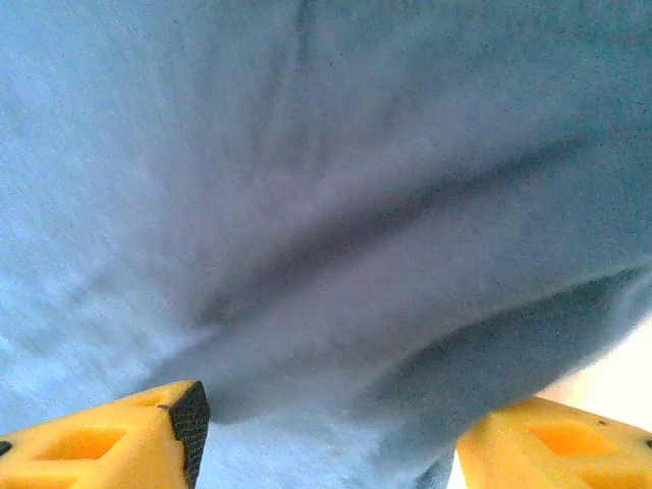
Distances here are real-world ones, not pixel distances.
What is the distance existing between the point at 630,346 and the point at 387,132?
7.2 centimetres

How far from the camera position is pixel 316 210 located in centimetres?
9.7

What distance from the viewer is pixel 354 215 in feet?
0.308

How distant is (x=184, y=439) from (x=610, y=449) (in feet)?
0.252

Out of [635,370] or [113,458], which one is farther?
[635,370]

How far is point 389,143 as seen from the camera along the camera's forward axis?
0.089 metres

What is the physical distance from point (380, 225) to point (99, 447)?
71mm

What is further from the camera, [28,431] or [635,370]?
[635,370]

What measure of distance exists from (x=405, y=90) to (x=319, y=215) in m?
0.034

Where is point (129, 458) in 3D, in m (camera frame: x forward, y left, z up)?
(0.061, 0.030, -0.032)

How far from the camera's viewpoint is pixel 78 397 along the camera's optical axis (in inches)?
5.11

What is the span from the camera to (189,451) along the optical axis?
8.5 cm

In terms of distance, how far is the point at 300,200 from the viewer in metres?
0.099

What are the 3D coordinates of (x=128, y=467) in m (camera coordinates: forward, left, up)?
(0.061, 0.030, -0.033)

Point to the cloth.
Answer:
[306,153]

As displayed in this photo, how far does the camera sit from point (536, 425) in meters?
0.070

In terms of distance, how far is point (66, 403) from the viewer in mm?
131

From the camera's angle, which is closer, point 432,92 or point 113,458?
point 113,458
